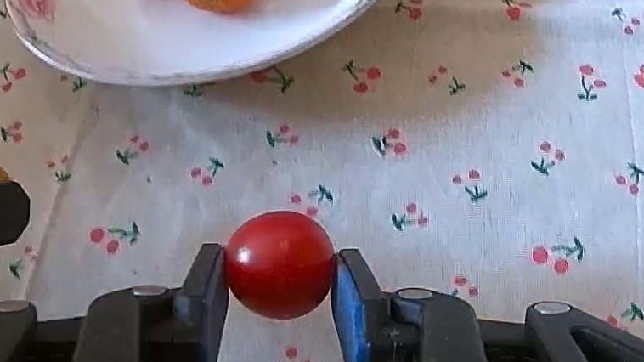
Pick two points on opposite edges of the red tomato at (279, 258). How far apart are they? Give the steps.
Actual size ≈ 2.5 cm
Edges: (279, 211), (279, 319)
Size in the image = 319 − 211 = 108 px
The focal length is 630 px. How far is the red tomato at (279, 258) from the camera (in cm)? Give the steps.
Depth = focal length × actual size / size in the image = 630 × 2.5 / 108 = 14.6 cm
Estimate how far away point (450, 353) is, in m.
0.078
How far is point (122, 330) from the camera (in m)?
0.084
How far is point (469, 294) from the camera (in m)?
0.199
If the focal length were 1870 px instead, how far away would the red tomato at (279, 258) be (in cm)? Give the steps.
Depth = focal length × actual size / size in the image = 1870 × 2.5 / 108 = 43.3 cm
